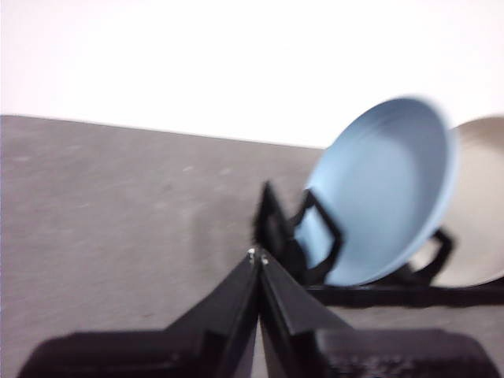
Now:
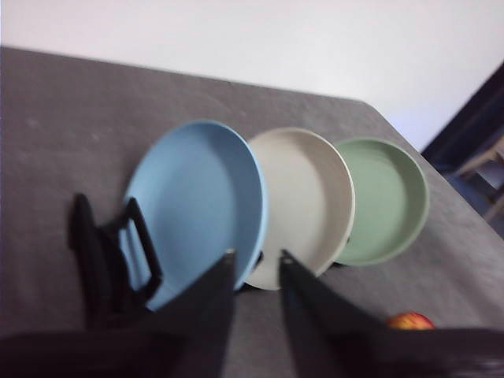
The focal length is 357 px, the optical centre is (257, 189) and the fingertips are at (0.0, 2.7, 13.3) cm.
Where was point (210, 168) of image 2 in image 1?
[389, 154]
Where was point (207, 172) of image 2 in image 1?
[387, 156]
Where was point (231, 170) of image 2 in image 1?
[413, 148]
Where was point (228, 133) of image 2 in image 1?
[414, 105]
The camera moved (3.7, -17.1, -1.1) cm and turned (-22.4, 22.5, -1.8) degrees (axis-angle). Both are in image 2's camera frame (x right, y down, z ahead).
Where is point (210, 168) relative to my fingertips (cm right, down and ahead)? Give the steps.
Same point in image 1: (389, 154)
Lens distortion: small
Corrected for the turn = (389, 154) rotated by (22.4, -22.5, 1.8) degrees = (251, 8)
Disparity in y = 8 - 168 = -160 px
Pixels from centre = 8 - 189 = -181 px
Depth = (focal length × move down - pixels from centre × move ahead) / disparity = (357 × (-17.1) - (-181) × (-1.1)) / (-160) = (-6104.7 - 199.1) / (-160) = -6303.8 / (-160) = 39.4 cm
Right of the camera = (x - centre x) × depth / focal length = (210 - 257) × 39.4 / 357 = -5.2 cm
Down from the camera = (y - centre y) × depth / focal length = (168 - 189) × 39.4 / 357 = -2.3 cm
Offset = (right, down, depth) - fingertips = (-5.2, -2.3, 39.4) - (0.0, 2.7, 13.3) = (-5.2, -5.0, 26.1) cm
Is that point where the fingertips would close? no
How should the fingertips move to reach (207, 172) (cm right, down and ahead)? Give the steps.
Same point in image 1: (387, 156)
Lens distortion: small
Corrected for the turn = (387, 156) rotated by (22.4, -22.5, 1.8) degrees = (249, 10)
Disparity in y = 10 - 172 = -162 px
Pixels from centre = 10 - 189 = -179 px
Depth = (focal length × move down - pixels from centre × move ahead) / disparity = (357 × (-17.1) - (-179) × (-1.1)) / (-162) = (-6104.7 - 196.9) / (-162) = -6301.6 / (-162) = 38.9 cm
Right of the camera = (x - centre x) × depth / focal length = (207 - 257) × 38.9 / 357 = -5.4 cm
Down from the camera = (y - centre y) × depth / focal length = (172 - 189) × 38.9 / 357 = -1.9 cm
Offset = (right, down, depth) - fingertips = (-5.4, -1.9, 38.9) - (0.0, 2.7, 13.3) = (-5.4, -4.6, 25.6) cm
Is that point where the fingertips would close? no
